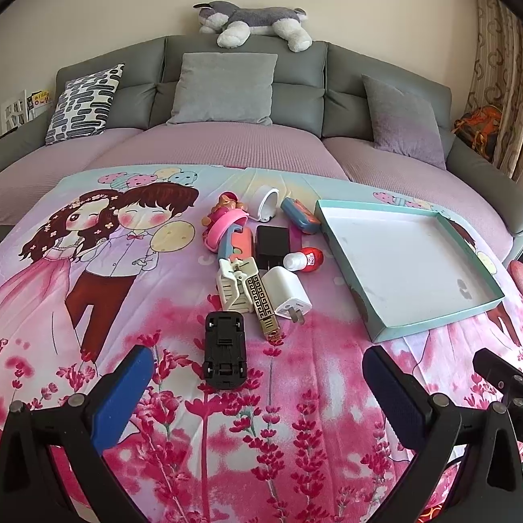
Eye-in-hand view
Which one, the red bottle near (306,258) or the black toy car, is not the leftmost of the two?
The red bottle
If this scene were split into depth-ordered layers for compositing, would the layer for the black block near (272,243) sit above the layer for the black toy car?
No
If one person said the black toy car is left of the red bottle near (306,258) and another said the red bottle near (306,258) is left of the black toy car, which claim would be right, the first claim or the second claim?
The first claim
If the camera fired its flash, would the black toy car catch more of that light than the black block near (272,243)?
Yes
